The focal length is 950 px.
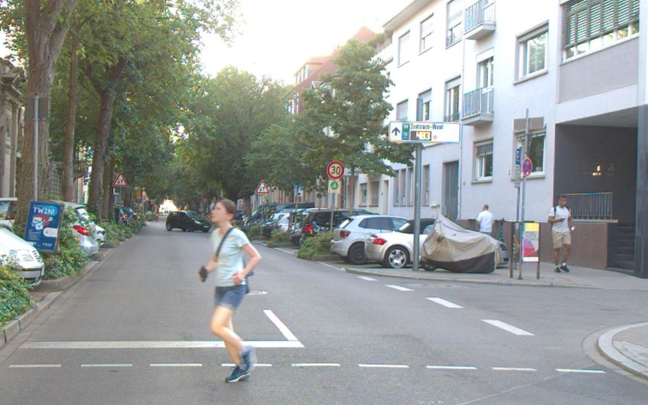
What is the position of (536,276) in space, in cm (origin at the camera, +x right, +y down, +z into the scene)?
(495, 164, 2246)

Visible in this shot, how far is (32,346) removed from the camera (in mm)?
10106

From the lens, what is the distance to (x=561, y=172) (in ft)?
95.1

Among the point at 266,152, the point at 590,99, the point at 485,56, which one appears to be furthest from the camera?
the point at 266,152

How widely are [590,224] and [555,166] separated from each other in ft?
9.87

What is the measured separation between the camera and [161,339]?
35.3ft

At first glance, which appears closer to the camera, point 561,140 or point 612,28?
point 612,28

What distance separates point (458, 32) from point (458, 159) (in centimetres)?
494

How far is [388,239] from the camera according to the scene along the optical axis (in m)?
26.0

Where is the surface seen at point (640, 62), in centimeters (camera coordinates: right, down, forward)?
(787, -330, 2414)

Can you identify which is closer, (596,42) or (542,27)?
(596,42)

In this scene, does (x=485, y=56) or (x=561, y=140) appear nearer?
(x=561, y=140)

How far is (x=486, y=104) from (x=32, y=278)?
947 inches

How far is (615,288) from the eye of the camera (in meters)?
19.9

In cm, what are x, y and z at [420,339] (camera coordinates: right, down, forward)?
(113, 154, 1128)

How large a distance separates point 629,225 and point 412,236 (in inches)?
238

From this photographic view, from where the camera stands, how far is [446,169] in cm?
4064

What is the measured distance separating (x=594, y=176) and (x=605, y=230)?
150 inches

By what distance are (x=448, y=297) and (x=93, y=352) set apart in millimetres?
7912

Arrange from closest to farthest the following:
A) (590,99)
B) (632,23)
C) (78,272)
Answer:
(78,272) < (632,23) < (590,99)

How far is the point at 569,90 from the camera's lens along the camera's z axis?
1117 inches

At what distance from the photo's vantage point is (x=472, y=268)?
940 inches

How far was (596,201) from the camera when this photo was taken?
87.0ft
